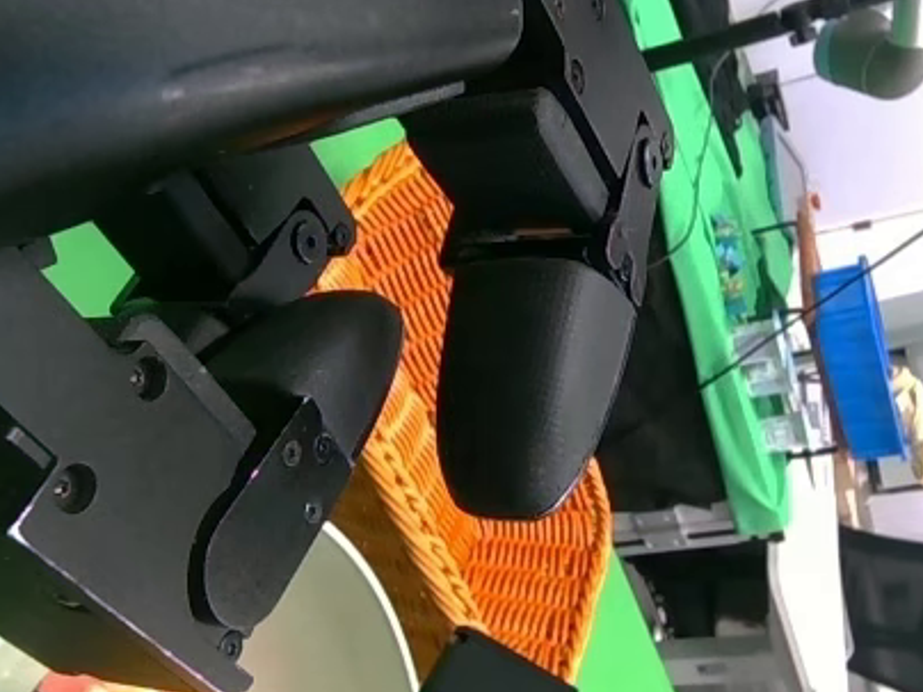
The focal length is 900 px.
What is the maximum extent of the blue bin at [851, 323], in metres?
0.260 metres.
